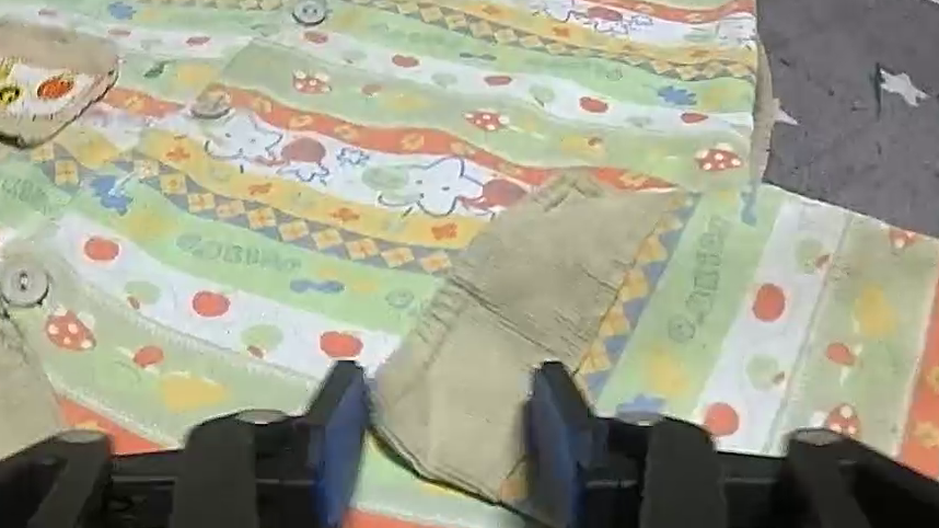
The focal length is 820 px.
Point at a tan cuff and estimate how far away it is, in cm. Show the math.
Position in the image: (536, 291)
Endpoints: (447, 273), (592, 356)
Size in pixels = √((592 − 447)² + (356 − 273)²) = 167 px
Physical size ≈ 4.0 cm
Distance from the camera = focal length × physical size ÷ size in pixels = 820 × 4.0 ÷ 167 = 19.6 cm
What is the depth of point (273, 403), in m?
0.172
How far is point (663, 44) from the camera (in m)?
0.309
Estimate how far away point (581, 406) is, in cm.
11.3
